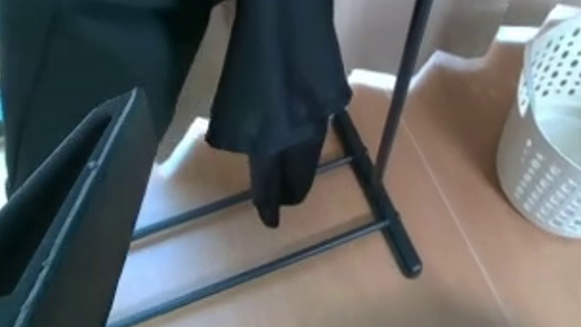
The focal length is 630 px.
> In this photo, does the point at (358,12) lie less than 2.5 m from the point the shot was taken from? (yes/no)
yes
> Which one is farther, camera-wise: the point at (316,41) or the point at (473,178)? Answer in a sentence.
It's the point at (473,178).
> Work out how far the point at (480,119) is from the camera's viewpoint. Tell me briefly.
Looks like 1.42 m.
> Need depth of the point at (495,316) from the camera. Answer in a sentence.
It's roughly 1.21 m from the lens.
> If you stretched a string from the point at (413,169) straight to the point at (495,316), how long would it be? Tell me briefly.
0.36 m
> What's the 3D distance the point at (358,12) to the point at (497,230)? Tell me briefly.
Close to 0.56 m.
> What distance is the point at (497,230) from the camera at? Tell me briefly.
Approximately 1.29 m.
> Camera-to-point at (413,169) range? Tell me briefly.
About 1.37 m from the camera.
